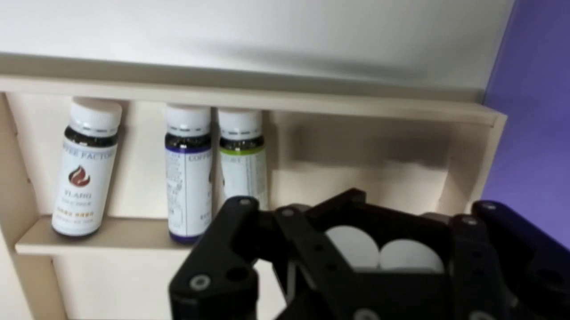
(1) Tell me which of pixel (367, 178) and the point at (267, 98) sits nearer to the lens. Answer in a sentence.
Solution: Depth-wise, of pixel (367, 178) and the point at (267, 98), the nearer is the point at (267, 98).
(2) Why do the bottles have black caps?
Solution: They don't; their caps are white.
(3) Does pixel (481, 207) lie farther from the camera than pixel (390, 57)?
Solution: No.
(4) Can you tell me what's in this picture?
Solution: Three small white-capped bottles stand in a pale wooden shelf, with a black robot gripper in front and a purple surface at the right.
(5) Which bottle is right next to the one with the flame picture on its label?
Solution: The bottle with the purple band is next to it, on its right.
